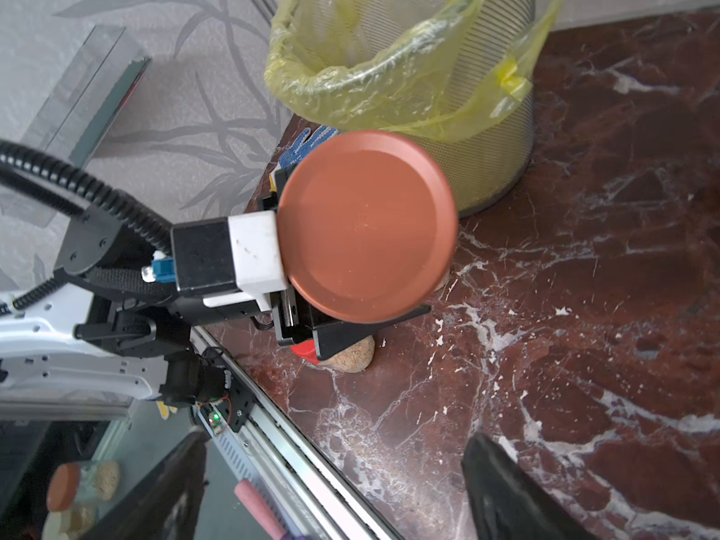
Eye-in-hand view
Operator: Operator question: how far should I jog the arm left/right and up/down to center on the lid at [366, 225]? Give it in metres. A rough figure will do.
Robot: Approximately 0.01 metres to the right and 0.04 metres up.
Operator: I want to know how far the lid at [366, 225] is from the camera. Give it in metres. A rough figure will do.
Robot: Approximately 0.13 metres.
